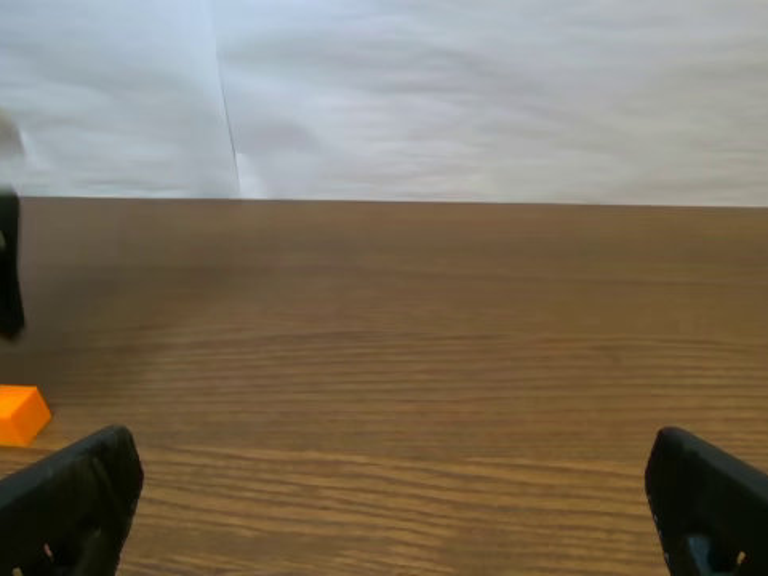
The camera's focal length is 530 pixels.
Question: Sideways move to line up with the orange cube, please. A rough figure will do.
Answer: left by 234 millimeters

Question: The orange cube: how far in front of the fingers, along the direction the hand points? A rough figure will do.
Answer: approximately 162 millimeters

